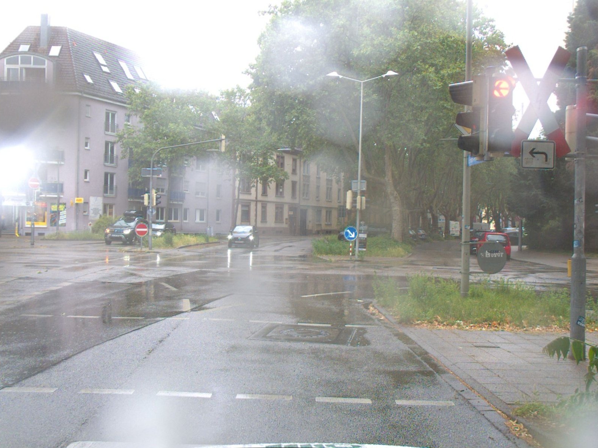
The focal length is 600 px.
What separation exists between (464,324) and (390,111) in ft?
88.8

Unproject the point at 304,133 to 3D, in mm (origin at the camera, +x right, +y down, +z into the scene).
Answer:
(359, -6462, 45069)

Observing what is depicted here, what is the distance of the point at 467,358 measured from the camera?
7.06 meters

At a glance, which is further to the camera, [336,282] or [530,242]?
[530,242]

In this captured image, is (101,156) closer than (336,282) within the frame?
No

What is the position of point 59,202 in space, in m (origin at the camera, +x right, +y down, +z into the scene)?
(-20.91, -1.82, 52.04)

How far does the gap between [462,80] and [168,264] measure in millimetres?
24260

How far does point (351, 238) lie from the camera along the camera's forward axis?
27766 mm

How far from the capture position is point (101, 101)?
54.2m

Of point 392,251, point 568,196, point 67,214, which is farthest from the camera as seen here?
point 67,214

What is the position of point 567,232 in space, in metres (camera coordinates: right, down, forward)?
(19.20, 0.56, 43.76)

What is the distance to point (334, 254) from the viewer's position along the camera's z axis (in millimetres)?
32243

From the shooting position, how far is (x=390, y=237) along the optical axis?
36.7 metres

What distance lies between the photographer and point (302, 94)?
35.1 metres

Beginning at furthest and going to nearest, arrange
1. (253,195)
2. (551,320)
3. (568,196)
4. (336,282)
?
(253,195) > (568,196) > (336,282) > (551,320)

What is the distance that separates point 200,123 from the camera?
187 ft

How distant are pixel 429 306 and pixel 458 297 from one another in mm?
1391

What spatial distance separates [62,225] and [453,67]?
50.2m

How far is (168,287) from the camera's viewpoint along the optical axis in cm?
2975

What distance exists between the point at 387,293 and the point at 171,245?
25.1 meters

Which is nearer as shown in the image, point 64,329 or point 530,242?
point 530,242

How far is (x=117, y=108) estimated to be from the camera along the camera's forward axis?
5608 centimetres

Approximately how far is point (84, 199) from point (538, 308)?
47770 mm
